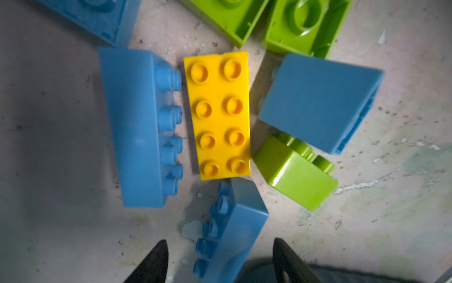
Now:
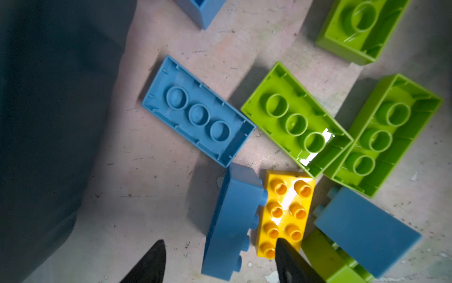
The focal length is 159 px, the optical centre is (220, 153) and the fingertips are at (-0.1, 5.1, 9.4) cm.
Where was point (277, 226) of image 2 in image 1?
[213, 133]
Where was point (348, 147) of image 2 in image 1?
out of view
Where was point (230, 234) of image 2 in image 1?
[136, 138]
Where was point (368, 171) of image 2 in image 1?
[317, 21]
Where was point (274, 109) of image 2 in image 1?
out of view
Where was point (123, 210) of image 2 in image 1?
[17, 150]
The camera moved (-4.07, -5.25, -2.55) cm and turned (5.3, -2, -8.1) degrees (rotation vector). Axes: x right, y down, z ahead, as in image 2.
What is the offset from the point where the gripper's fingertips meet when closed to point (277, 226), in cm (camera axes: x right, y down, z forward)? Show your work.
In image 1: (213, 133)
Lens distortion: small
With the camera's turn undone = (213, 133) rotated by (-5.3, 2, 8.1) degrees = (220, 147)
Disparity in y = 147 - 226 = -79 px
Pixels from centre = 147 - 153 = -6 px
Depth = (focal length × move down - pixels from centre × move ahead) / disparity = (159 × (-5.25) - (-6) × (-2.55)) / (-79) = (-834.75 - 15.3) / (-79) = -850.05 / (-79) = 10.8 cm
Right of the camera ≈ 3.9 cm
Down from the camera ≈ 4.7 cm
From the fingertips = (right, down, depth) - fingertips = (3.9, 4.7, 10.8) - (-0.1, 5.1, 9.4) = (4.0, -0.4, 1.4) cm
If I closed now, would that point be between the fingertips? maybe
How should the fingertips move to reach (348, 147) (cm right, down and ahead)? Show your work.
In image 1: out of view, so can't triangulate
Estimated depth ≈ 9.7 cm
Right of the camera = (x - centre x) × depth / focal length = (348 - 220) × 9.7 / 159 = 7.8 cm
Down from the camera = (y - centre y) × depth / focal length = (147 - 153) × 9.7 / 159 = -0.4 cm
From the fingertips = (right, down, depth) - fingertips = (7.8, -0.4, 9.7) - (-0.1, 5.1, 9.4) = (7.9, -5.5, 0.3) cm
If I closed now, would that point be between the fingertips? no
